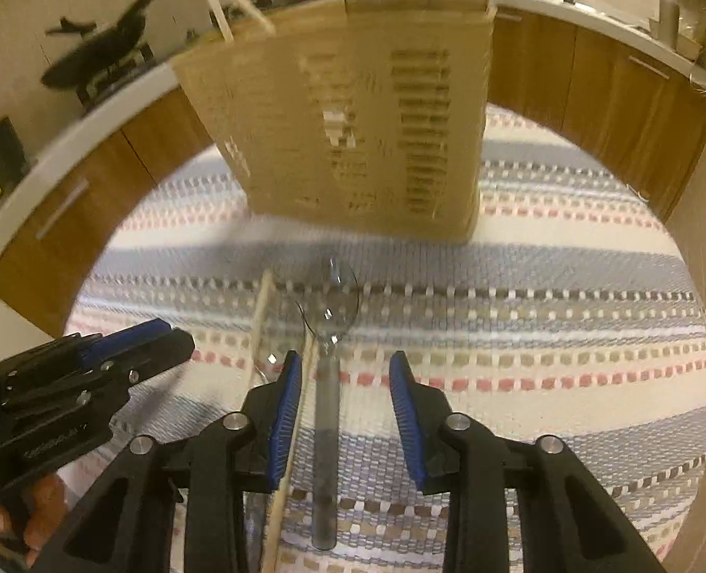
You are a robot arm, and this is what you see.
Input: Point to a tan slotted basket, then give the depth in mm.
Output: 359,121, 144 mm
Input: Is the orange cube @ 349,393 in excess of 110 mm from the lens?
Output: I don't see an orange cube.
Input: Going by depth from the camera, is the point at 526,149 the nearer one relative to the point at 489,232?
Output: no
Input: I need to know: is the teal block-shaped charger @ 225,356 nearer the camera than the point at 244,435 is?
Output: I don't see any teal block-shaped charger in this image.
Input: The point at 570,178 or the point at 222,120: which one is nearer the camera?
Output: The closer one is the point at 222,120.
Input: Check whether the camera can see a metal spoon.
Output: yes
